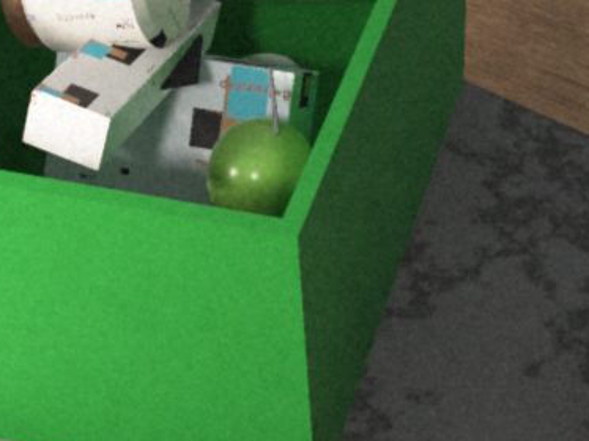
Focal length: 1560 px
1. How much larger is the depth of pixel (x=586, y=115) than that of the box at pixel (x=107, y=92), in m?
1.640 meters
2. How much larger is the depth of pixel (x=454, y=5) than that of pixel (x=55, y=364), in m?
0.195 meters
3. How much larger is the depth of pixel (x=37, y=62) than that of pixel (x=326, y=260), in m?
0.309 meters
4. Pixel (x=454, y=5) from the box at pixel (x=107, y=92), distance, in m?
0.282 meters
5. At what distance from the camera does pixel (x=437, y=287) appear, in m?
1.027 meters
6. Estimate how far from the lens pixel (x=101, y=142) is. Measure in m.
0.901 meters
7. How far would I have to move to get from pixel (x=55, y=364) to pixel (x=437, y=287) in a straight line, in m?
0.271 meters
